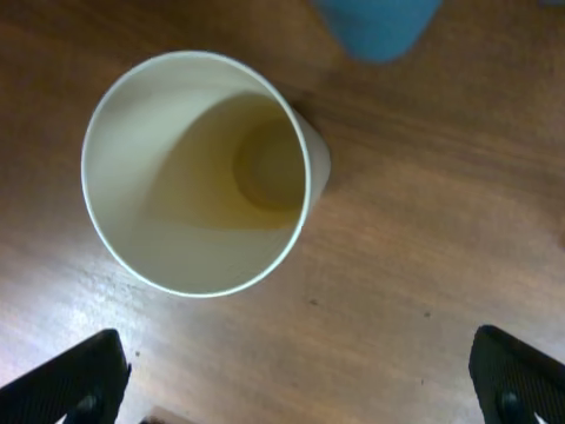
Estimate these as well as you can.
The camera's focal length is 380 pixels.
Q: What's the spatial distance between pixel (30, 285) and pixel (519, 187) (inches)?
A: 17.4 in.
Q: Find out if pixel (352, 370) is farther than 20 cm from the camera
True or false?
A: True.
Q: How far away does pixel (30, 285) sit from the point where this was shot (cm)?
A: 38.4 cm.
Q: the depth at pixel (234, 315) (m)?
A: 0.334 m.
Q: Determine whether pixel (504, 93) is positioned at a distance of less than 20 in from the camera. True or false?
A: True.
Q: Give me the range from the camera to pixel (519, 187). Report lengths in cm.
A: 26.4 cm.
